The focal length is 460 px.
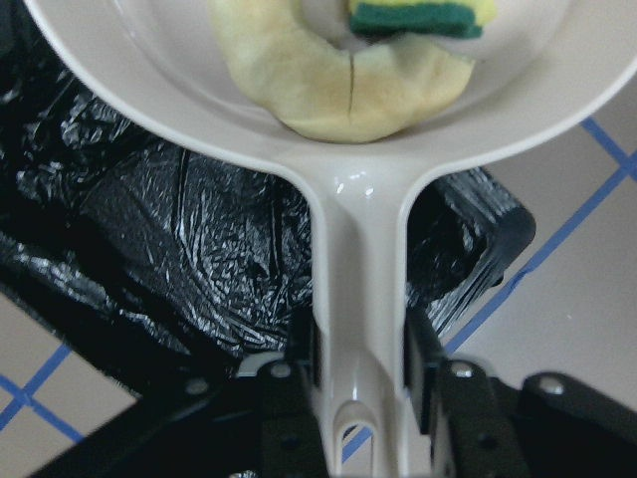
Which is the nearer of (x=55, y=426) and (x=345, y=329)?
(x=345, y=329)

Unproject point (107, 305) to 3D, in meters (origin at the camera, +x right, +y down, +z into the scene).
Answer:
(-0.146, 0.046, 0.312)

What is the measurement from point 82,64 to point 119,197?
0.176 metres

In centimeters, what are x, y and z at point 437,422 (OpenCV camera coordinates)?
(2.6, 4.2, 10.4)

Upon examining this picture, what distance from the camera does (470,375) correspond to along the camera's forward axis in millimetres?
107

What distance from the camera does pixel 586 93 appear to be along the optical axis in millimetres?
148

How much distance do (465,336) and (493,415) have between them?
0.989 feet

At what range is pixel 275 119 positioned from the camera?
0.607ft

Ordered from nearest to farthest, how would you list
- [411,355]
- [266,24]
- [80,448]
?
[80,448]
[411,355]
[266,24]

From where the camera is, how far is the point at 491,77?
0.598 ft

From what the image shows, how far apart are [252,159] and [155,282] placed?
0.638 feet

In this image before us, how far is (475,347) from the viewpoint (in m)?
0.380

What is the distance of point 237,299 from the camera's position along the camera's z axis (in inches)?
12.41

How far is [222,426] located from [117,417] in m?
0.021

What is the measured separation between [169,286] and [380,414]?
20.3cm

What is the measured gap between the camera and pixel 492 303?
1.235 feet

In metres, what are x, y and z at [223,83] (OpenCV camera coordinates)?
(-0.040, -0.062, 0.185)

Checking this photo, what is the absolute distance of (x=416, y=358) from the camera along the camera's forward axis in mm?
131

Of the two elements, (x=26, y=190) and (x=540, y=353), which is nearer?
(x=26, y=190)

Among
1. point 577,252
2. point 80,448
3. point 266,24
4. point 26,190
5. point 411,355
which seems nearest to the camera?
point 80,448

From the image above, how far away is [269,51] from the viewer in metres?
0.164

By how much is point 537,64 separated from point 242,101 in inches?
4.57

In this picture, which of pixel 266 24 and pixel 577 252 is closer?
pixel 266 24
